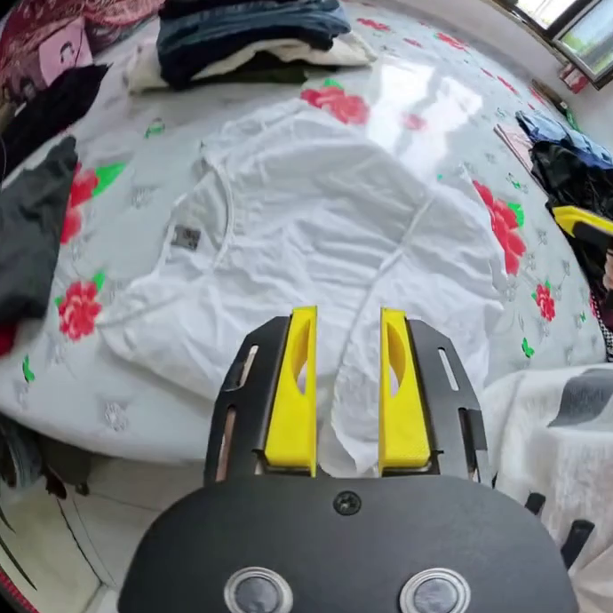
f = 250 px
I'm wondering how far the point at (139,271) is from the point at (436,361).
a) 61.5 inches
b) 13.6 inches
c) 130.6 inches
d) 28.9 inches
-> b
Is the point at (559,291) further away from the camera than the point at (247,426)?
a) No
b) Yes
-> b
How far is the point at (394,425) from where the picture was taken?
a) 1.4 inches
b) 2.6 inches
-> b
Relative to the camera, is the point at (436,361) nearer than the point at (536,203)?
a) Yes
b) No
-> a
how far away is the point at (139,271) from the camera in this shot
a) 6.3 inches
b) 20.7 inches
c) 11.4 inches
d) 37.4 inches
-> c
Estimate the true distance between the point at (394,425) and the point at (247,426).
a) 1.8 inches
b) 12.9 inches
c) 6.6 inches
d) 3.4 inches
-> a
Is the point at (158,194) at less than 9 inches from the camera?
a) No
b) Yes
-> a
